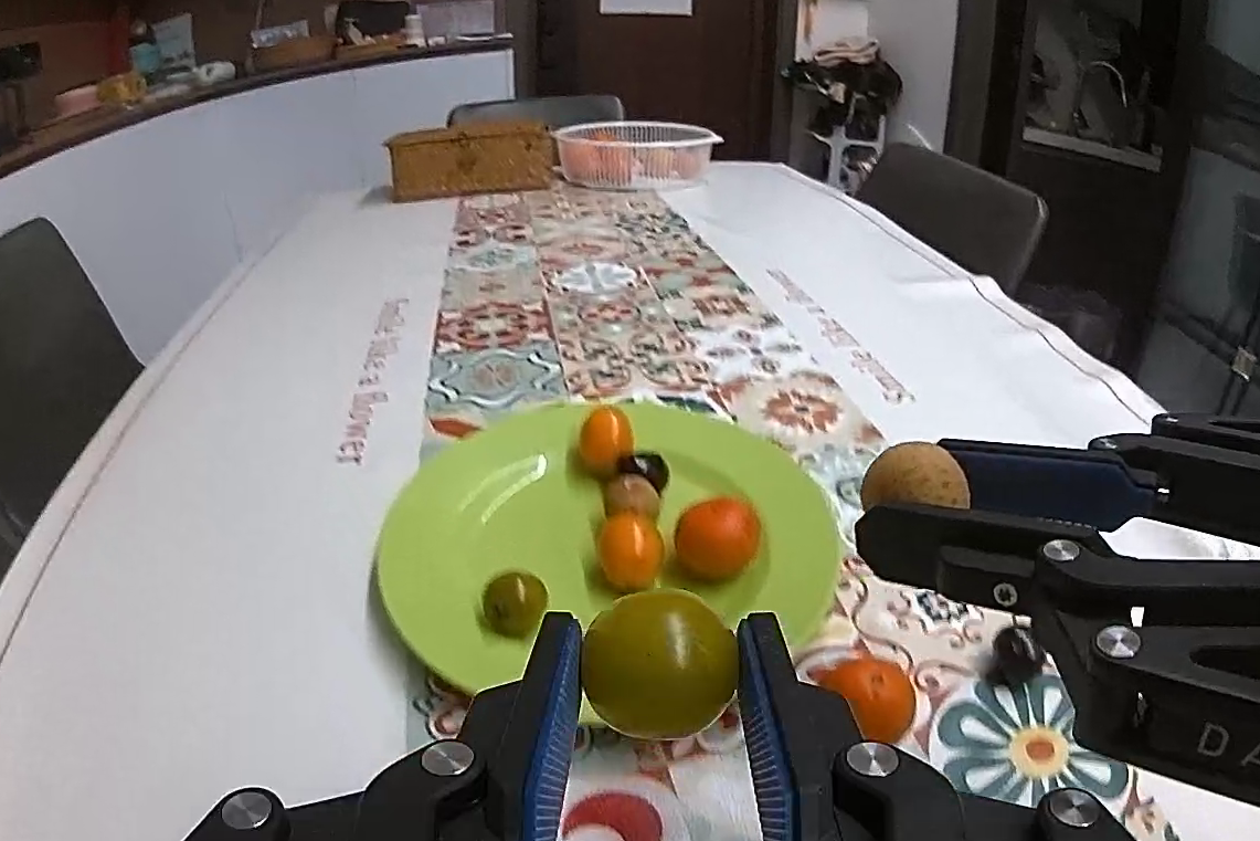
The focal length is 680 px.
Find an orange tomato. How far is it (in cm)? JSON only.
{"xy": [718, 534], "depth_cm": 29.8}
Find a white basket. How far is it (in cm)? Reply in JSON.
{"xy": [601, 154], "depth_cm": 93.8}
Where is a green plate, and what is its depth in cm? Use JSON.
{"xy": [503, 498], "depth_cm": 35.7}
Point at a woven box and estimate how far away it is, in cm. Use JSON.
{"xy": [466, 159], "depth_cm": 93.4}
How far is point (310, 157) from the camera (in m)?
1.648
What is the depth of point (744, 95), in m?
2.278
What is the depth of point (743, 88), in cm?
226.4
